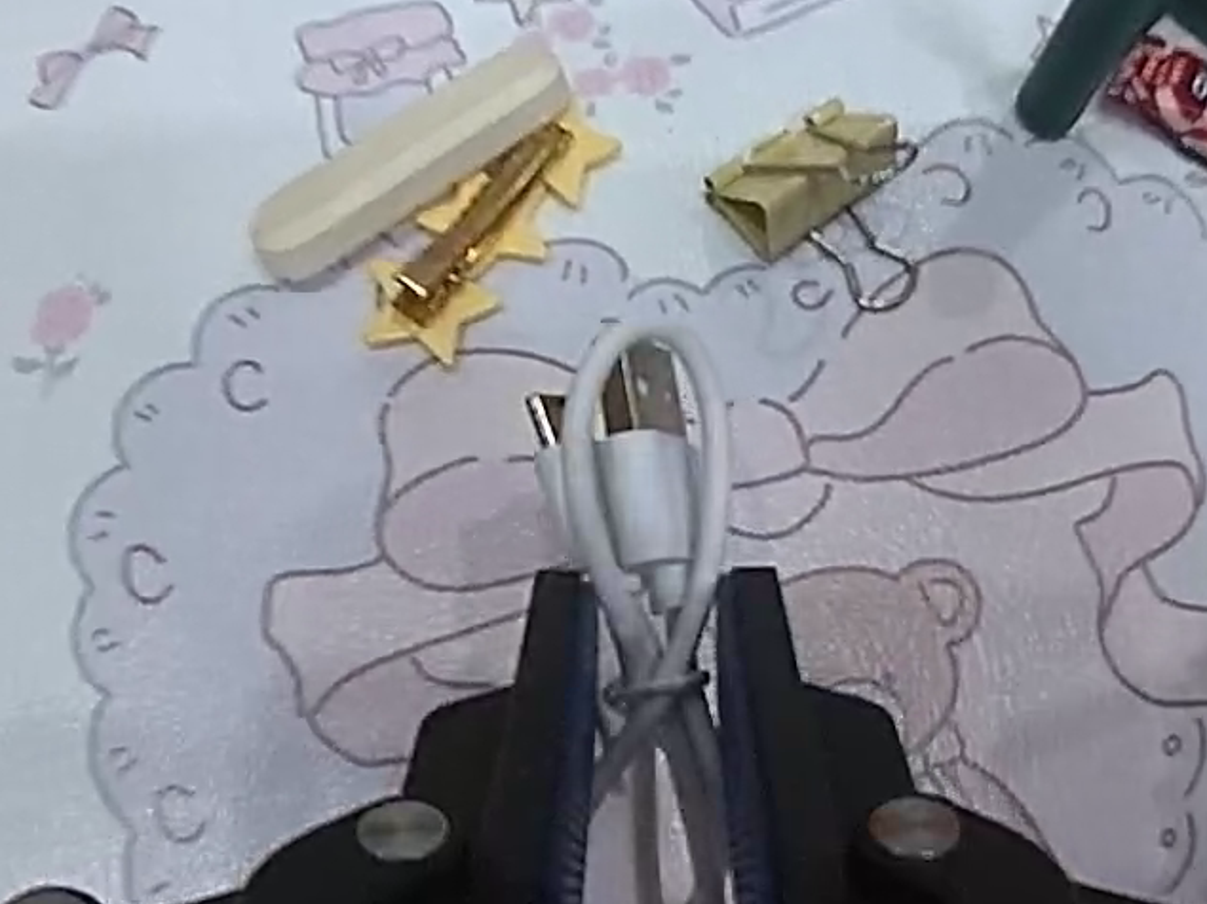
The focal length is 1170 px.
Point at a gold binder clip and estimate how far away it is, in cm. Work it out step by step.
Position in the image: (810, 173)
Edge pixels: (783, 129), (897, 305)
Apparent size = √((897 - 783)² + (305 - 129)²) = 210 px
Real size ≈ 3.7 cm
Depth = focal length · real size / apparent size = 1170 · 3.7 / 210 = 20.6 cm
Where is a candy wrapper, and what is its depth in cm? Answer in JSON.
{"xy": [1169, 88], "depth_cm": 21.9}
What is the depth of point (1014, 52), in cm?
23.2
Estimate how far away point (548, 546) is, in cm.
17.8
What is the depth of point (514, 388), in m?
0.190
